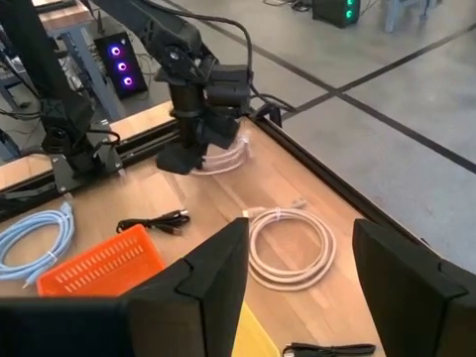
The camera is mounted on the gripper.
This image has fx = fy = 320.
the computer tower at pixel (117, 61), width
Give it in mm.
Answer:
approx. 232 millimeters
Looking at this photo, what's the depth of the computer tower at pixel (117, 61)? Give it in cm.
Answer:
approx. 239.4 centimeters
